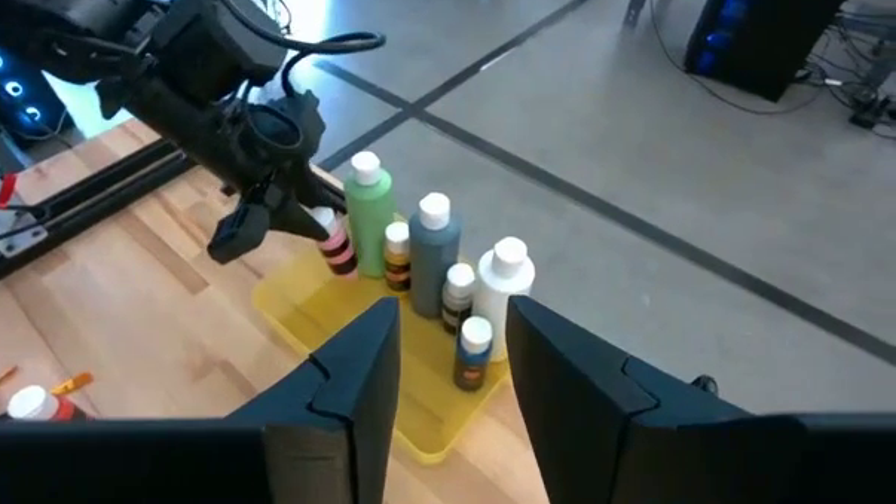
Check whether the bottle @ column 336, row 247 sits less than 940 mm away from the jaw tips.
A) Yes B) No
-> A
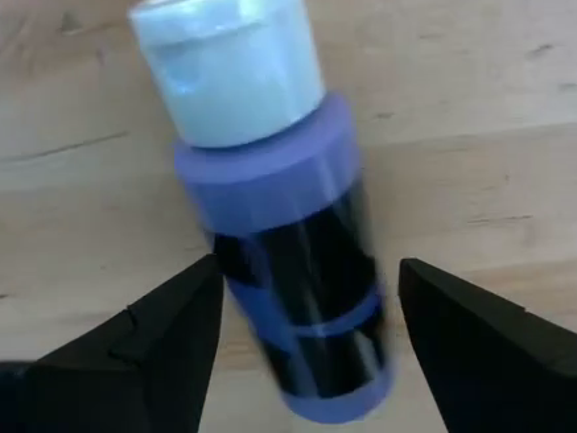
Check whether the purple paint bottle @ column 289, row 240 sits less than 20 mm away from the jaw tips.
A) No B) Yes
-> A
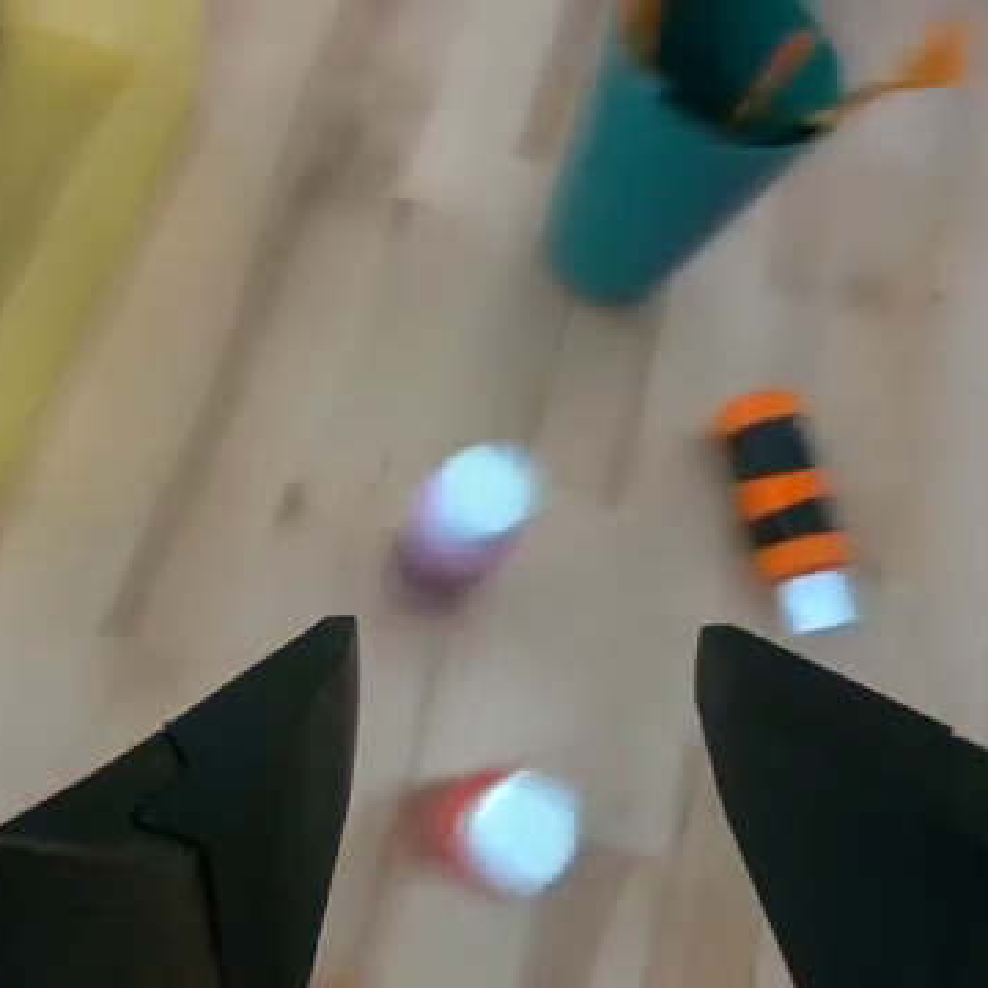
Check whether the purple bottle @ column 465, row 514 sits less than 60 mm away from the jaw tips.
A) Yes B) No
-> B
